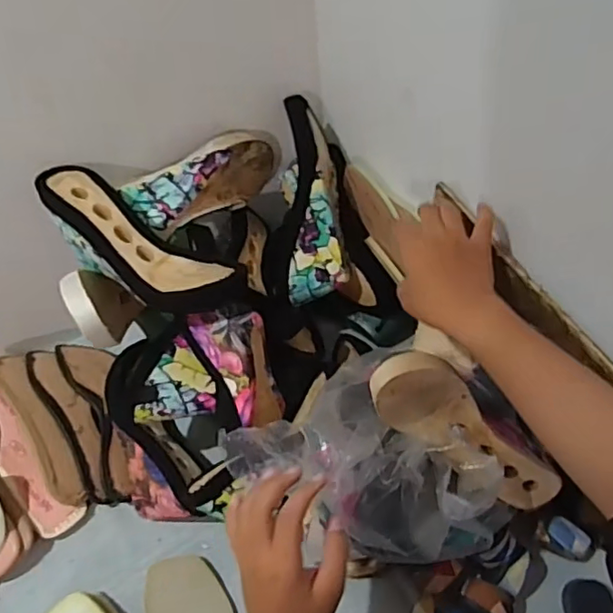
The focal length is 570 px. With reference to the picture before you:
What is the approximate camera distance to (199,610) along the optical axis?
1.952 feet

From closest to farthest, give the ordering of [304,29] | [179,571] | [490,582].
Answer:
[490,582] < [179,571] < [304,29]

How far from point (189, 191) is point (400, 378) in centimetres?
35.8

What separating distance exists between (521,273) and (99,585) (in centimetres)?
56.6

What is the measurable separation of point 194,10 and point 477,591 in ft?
2.25

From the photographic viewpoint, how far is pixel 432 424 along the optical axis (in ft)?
1.73

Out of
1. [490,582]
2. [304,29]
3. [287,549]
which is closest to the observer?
[287,549]

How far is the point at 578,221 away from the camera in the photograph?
20.67 inches

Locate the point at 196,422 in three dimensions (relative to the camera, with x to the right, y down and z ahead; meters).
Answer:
(-0.137, 0.156, 0.753)

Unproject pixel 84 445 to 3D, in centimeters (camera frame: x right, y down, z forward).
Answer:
(-25.4, 16.9, 69.5)

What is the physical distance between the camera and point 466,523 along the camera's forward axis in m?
0.51

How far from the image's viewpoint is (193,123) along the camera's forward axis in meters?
0.76

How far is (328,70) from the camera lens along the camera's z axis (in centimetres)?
72.2

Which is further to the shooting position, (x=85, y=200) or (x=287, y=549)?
(x=85, y=200)

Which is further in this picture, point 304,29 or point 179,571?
point 304,29

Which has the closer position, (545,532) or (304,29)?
(545,532)

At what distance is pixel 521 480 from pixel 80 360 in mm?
563

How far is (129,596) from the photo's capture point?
24.51 inches

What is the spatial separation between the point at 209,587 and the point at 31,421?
11.21 inches

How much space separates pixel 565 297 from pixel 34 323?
675 millimetres

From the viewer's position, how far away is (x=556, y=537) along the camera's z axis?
22.34 inches

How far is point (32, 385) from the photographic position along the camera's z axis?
2.404 ft

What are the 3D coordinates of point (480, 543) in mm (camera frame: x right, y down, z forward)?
(172, 233, 510)
